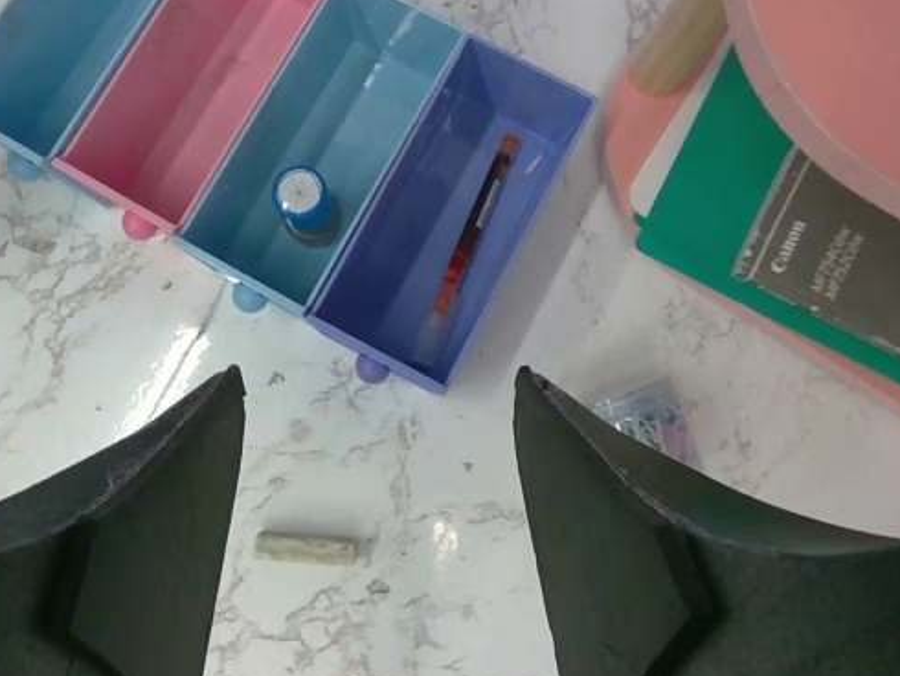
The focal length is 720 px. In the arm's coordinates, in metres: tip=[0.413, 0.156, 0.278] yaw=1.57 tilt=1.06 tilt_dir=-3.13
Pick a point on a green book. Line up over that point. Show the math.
Green book: at (706, 182)
Where the gripper would land: (392, 417)
Error right in the picture ≈ 0.173 m
Error up in the picture ≈ 0.122 m
Picture right, in the arm's axes = (cos(yaw), sin(yaw)) = (cos(1.57), sin(1.57)) = (0.001, 1.000)
Picture up, in the arm's axes = (-sin(yaw), cos(yaw)) = (-1.000, 0.001)
Move = error right · picture right + error up · picture up = 0.173 · (0.001, 1.000) + 0.122 · (-1.000, 0.001) = (-0.122, 0.173) m
Target = tip + move = (0.413, 0.156) + (-0.122, 0.173) = (0.291, 0.329) m
Distance to move = √((-0.122)² + 0.173²) = 0.212 m
Lined up already (within 0.02 m)? 0.212 ≥ 0.02, so no
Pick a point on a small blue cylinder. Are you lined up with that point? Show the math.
Small blue cylinder: at (302, 202)
Where the gripper would land: (392, 417)
Error right in the picture ≈ -0.042 m
Error up in the picture ≈ 0.103 m
Picture right, in the arm's axes = (cos(yaw), sin(yaw)) = (cos(1.57), sin(1.57)) = (0.001, 1.000)
Picture up, in the arm's axes = (-sin(yaw), cos(yaw)) = (-1.000, 0.001)
Move = error right · picture right + error up · picture up = -0.042 · (0.001, 1.000) + 0.103 · (-1.000, 0.001) = (-0.103, -0.042) m
Target = tip + move = (0.413, 0.156) + (-0.103, -0.042) = (0.310, 0.114) m
Distance to move = √((-0.103)² + (-0.042)²) = 0.111 m
Lined up (within 0.02 m)? 0.111 ≥ 0.02, so no
